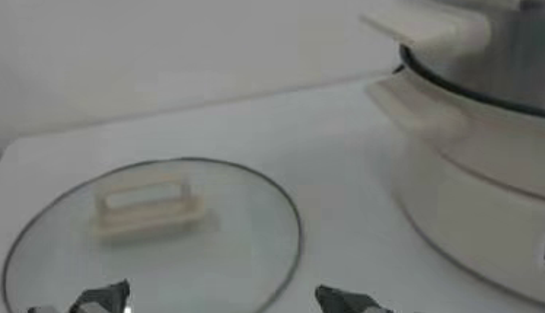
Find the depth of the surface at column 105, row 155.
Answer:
Approx. 59.3 centimeters
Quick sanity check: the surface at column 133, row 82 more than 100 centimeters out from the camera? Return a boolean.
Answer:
False
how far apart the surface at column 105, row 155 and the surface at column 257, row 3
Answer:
Approx. 28.4 centimeters
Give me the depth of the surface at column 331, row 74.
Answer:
Approx. 72.5 centimeters
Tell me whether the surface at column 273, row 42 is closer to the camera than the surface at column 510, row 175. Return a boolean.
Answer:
False
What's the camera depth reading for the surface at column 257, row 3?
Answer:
Approx. 65.0 centimeters
